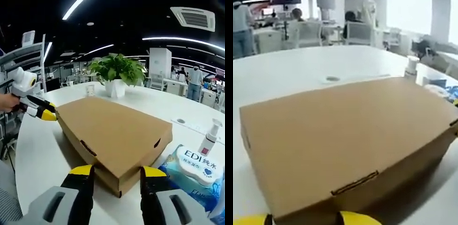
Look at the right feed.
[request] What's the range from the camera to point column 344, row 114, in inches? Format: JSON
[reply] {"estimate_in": 7.4}
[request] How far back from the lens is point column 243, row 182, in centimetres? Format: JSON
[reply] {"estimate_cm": 19.4}
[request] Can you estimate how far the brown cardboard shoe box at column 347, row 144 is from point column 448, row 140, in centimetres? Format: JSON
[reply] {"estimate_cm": 16.4}
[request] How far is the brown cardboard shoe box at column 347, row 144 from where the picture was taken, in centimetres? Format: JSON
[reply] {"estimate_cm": 14.7}
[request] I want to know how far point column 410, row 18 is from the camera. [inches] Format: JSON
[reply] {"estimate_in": 182.7}
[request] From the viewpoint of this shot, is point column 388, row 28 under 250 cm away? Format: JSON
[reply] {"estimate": false}
